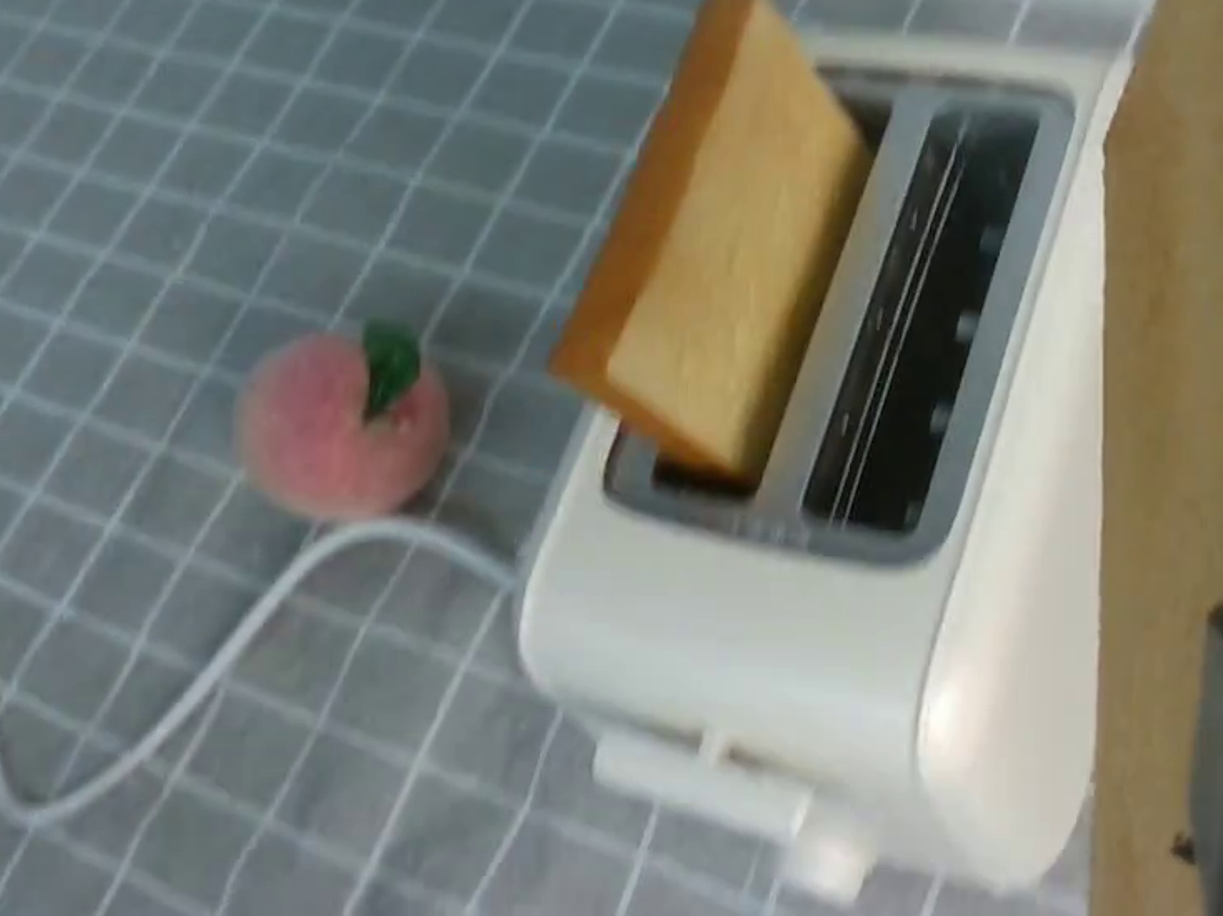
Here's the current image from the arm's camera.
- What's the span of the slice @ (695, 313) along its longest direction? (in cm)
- 10.5 cm
